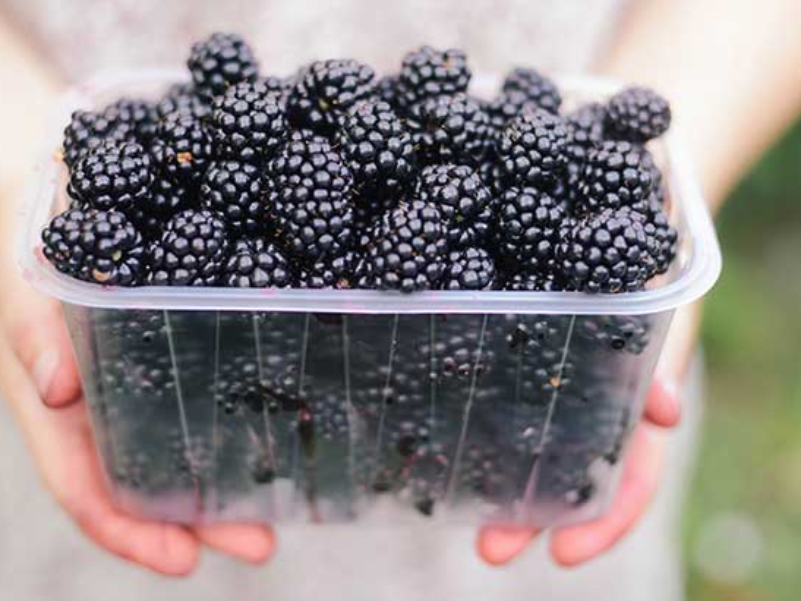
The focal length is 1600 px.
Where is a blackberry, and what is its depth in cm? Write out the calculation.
Location: (312, 204)
Opposite edges: (306, 156), (319, 258)
Size in the image = √((319 − 306)² + (258 − 156)²) = 103 px
Real size ≈ 2.7 cm
Distance from the camera = focal length × real size ÷ size in the image = 1600 × 2.7 ÷ 103 = 41.9 cm
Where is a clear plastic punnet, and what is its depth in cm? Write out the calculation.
Location: (365, 375)
Opposite edges: (84, 370), (646, 387)
Size in the image = √((646 − 84)² + (387 − 370)²) = 562 px
Real size ≈ 15.7 cm
Distance from the camera = focal length × real size ÷ size in the image = 1600 × 15.7 ÷ 562 = 44.7 cm
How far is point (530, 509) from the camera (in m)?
0.485
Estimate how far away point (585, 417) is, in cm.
45.4
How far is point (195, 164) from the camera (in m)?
0.437
